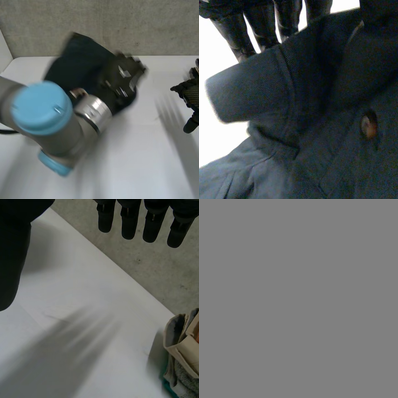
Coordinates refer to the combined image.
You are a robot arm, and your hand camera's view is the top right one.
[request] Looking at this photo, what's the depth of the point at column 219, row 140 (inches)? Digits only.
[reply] 23.8
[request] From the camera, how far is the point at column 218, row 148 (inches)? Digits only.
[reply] 23.3
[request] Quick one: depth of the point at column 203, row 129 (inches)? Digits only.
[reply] 23.6
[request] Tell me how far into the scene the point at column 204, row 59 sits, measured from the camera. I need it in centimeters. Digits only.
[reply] 71.2
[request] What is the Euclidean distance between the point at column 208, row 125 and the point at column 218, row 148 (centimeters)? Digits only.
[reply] 8.7
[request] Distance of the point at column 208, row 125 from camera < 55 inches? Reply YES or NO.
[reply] YES
